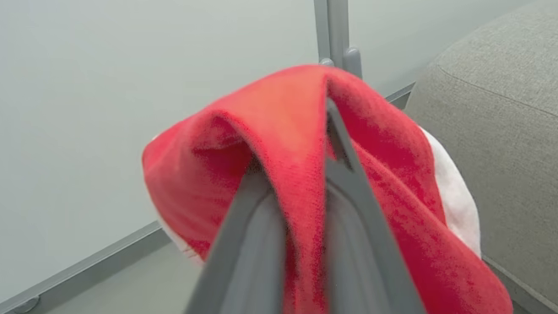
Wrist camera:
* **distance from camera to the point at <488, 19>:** 38.9 inches
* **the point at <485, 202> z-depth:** 18.8 inches
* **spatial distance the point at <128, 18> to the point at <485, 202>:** 19.0 inches
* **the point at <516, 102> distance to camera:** 16.8 inches
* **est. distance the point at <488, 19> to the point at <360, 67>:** 17.5 inches
